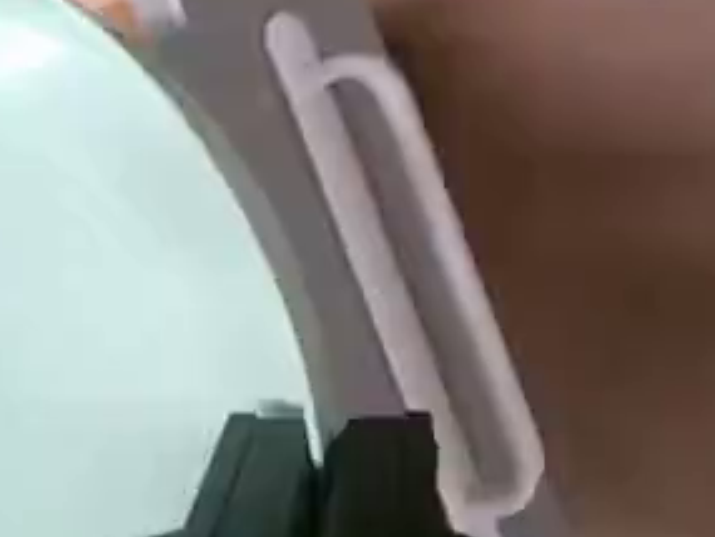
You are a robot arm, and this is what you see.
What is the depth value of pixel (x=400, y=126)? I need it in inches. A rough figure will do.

The depth is 13 inches.

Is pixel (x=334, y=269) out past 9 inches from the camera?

yes

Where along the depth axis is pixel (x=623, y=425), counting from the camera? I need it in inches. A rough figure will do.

23 inches from the camera.

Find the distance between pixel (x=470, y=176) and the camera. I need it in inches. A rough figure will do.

The camera is 23 inches from pixel (x=470, y=176).

